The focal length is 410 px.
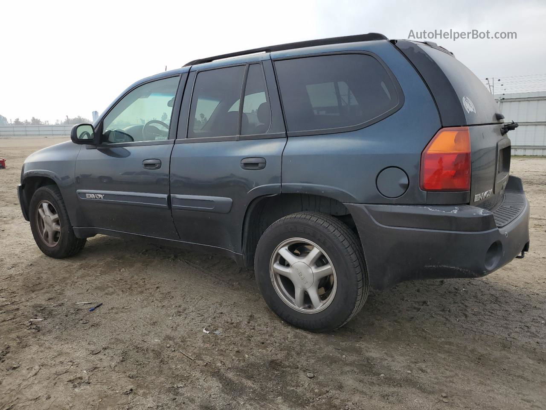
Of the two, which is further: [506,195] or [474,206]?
[506,195]

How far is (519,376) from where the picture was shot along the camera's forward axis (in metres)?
2.21

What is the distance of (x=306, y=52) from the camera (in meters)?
2.76

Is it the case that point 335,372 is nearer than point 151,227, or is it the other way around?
point 335,372

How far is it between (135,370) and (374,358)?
1.38 m

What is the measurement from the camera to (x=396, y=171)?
2.26 m

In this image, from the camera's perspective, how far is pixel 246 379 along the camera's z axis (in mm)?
2215

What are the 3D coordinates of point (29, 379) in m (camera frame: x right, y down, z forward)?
(-1.32, 0.95, 2.22)

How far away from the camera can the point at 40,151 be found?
4.35 m

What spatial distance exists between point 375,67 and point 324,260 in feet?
4.02

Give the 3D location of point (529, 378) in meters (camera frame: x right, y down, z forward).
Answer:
(1.37, 0.93, 2.18)

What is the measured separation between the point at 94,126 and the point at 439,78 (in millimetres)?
3096

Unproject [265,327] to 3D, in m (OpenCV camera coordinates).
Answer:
(-0.05, 0.84, 2.80)

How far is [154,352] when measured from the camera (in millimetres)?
2496

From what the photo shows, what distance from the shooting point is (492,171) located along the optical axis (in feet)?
8.07

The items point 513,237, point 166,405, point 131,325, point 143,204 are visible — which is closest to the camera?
point 166,405

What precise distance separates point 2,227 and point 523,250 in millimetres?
6259

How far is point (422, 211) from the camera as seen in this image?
221cm

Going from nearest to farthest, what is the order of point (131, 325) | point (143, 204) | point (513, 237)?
point (513, 237) < point (131, 325) < point (143, 204)

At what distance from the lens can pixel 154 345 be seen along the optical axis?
2.57 meters

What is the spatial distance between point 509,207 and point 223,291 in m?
2.22

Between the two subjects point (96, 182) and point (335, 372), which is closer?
point (335, 372)

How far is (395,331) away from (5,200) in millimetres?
7940
